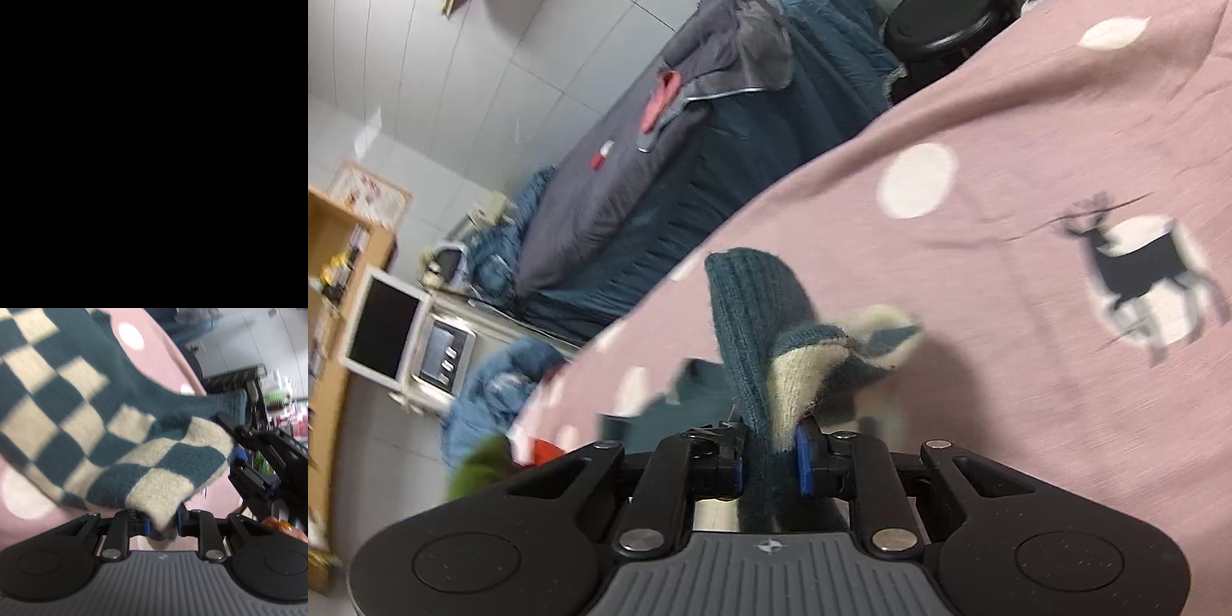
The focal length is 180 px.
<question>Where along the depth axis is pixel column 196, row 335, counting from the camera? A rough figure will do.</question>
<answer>72 cm</answer>
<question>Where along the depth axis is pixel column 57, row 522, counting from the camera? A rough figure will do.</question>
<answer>18 cm</answer>
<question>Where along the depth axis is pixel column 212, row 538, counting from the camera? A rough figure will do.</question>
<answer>7 cm</answer>
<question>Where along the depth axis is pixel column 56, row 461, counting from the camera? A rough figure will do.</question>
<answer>17 cm</answer>
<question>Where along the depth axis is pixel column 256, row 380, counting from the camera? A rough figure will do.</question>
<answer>79 cm</answer>
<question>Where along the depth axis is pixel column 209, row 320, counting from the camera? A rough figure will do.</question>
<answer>62 cm</answer>
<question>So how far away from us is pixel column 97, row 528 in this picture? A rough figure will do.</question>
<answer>9 cm</answer>
